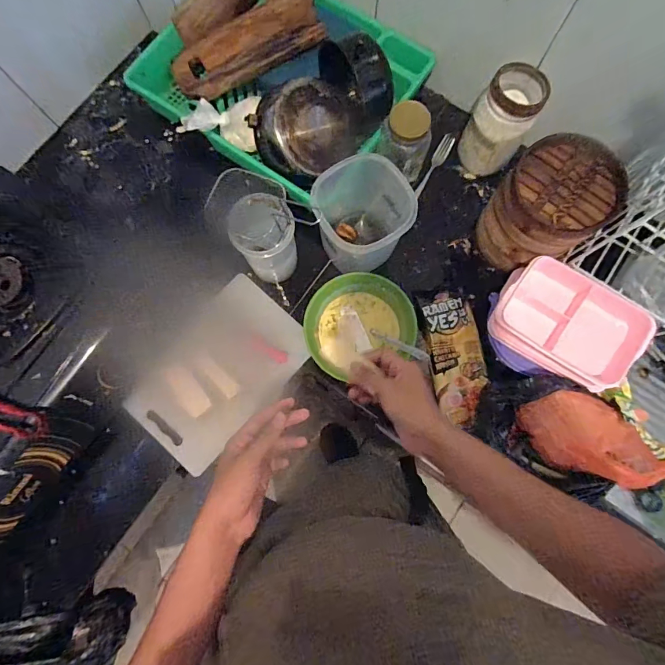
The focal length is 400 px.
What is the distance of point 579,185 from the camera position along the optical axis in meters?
0.55

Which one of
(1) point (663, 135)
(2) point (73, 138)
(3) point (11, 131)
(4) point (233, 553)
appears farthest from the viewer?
(2) point (73, 138)

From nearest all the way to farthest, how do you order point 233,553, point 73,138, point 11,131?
point 233,553
point 11,131
point 73,138

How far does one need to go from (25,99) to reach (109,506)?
0.71m

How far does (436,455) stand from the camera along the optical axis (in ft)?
2.06

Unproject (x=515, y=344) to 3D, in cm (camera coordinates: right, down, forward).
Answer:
(28.9, 1.9, 63.0)

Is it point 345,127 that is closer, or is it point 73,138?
point 345,127

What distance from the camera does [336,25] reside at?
2.451 feet

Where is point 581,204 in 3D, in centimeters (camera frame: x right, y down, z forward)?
(34.6, -17.8, 55.1)

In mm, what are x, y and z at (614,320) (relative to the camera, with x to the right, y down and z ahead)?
(429, -18, 605)

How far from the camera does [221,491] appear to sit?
437 millimetres

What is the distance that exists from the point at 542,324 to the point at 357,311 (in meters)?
0.29

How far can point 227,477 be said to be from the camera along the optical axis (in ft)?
1.47

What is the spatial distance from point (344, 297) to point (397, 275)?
117 mm

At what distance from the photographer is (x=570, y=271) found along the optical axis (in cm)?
60.9

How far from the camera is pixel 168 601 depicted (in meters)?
0.38

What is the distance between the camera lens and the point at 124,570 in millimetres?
669

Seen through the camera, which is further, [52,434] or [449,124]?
[449,124]

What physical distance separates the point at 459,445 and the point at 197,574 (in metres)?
0.40

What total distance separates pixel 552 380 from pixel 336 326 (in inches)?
13.85

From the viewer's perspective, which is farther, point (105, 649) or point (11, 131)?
point (11, 131)

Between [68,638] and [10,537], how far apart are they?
19.1 centimetres

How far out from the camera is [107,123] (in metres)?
0.78
